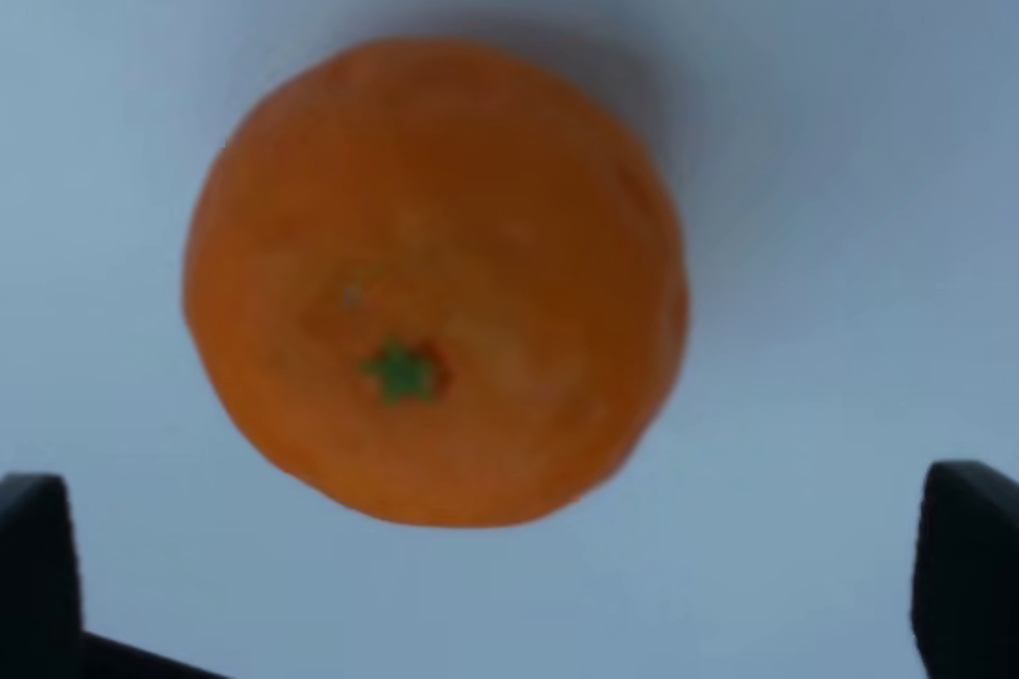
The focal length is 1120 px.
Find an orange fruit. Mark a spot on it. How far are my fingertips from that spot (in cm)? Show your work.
Where the fingertips would meet: at (488, 517), depth ≈ 12.0 cm
Orange fruit: at (434, 285), depth ≈ 14.7 cm
Ahead = object depth - fingertip depth = 14.7 - 12.0 = 2.7 cm
Right of the fingertips ≈ -0.7 cm
Down from the fingertips ≈ -2.4 cm
Total distance = sqrt(ahead^2 + right^2 + down^2) = sqrt(2.7^2 + (-0.7)^2 + (-2.4)^2) = 3.7 cm
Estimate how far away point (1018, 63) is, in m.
0.183
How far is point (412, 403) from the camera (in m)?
0.153
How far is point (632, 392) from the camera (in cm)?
15.9
